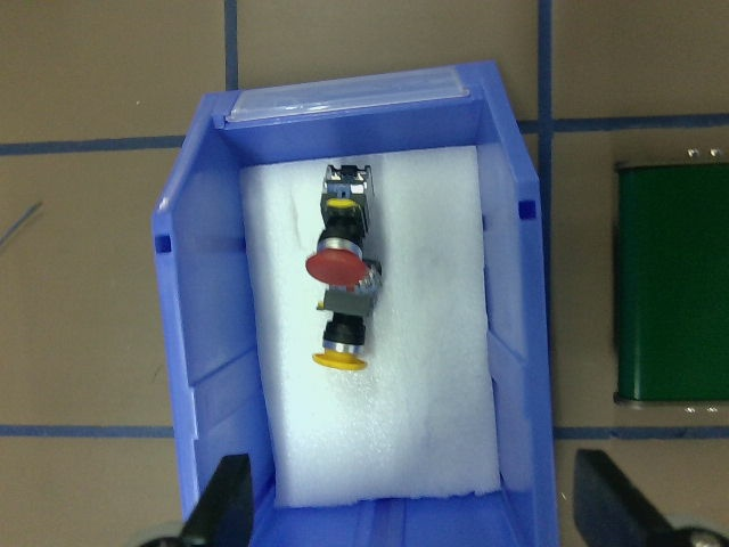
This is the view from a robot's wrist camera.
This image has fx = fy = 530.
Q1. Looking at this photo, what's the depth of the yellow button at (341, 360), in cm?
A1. 40.8 cm

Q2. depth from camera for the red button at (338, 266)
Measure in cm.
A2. 38.5 cm

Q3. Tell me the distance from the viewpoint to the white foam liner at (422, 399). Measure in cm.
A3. 43.5 cm

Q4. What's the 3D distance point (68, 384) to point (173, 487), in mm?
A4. 143 mm

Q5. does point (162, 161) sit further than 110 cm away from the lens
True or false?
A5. False

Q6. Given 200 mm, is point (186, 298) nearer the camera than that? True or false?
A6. False

